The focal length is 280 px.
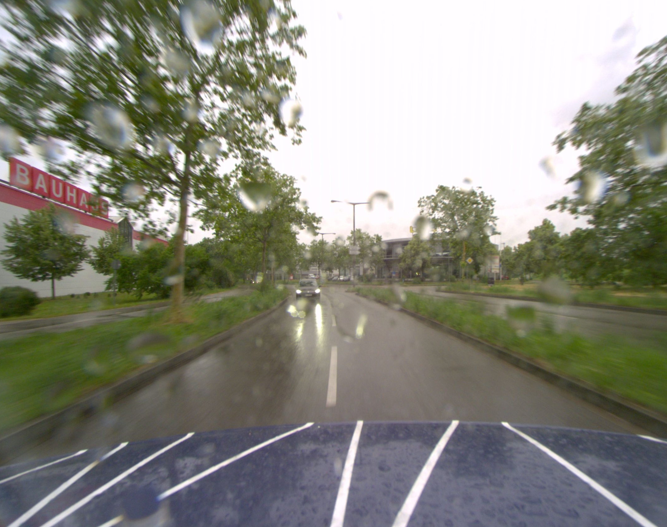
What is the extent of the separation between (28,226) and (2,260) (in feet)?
14.6

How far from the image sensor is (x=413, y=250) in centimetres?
5457

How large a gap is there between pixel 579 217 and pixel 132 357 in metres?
19.8

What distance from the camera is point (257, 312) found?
12775 millimetres

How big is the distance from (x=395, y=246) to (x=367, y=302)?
58042 mm

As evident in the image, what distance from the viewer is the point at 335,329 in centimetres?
926

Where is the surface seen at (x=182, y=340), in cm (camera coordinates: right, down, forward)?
(-383, 200, 759)

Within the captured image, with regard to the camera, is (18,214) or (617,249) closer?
(617,249)

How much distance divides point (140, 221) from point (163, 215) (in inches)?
38.4

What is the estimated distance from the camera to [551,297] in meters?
13.7

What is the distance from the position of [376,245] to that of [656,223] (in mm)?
42861

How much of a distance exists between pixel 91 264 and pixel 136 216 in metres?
23.4

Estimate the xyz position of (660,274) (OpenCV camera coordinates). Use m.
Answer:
(23.00, 0.72, 17.56)

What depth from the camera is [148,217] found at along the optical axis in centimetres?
1227

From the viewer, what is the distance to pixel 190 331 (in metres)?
8.47

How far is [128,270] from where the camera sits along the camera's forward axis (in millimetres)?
22169

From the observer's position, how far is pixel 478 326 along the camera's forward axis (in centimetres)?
665

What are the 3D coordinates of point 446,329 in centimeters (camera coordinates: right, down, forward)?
(315, 182, 742)

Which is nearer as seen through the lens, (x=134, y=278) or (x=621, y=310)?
(x=621, y=310)

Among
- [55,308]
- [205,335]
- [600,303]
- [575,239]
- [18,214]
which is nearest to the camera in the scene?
[205,335]

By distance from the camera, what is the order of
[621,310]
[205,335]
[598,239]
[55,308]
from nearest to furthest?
1. [205,335]
2. [621,310]
3. [55,308]
4. [598,239]

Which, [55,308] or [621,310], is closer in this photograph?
[621,310]

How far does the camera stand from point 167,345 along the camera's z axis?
663 cm
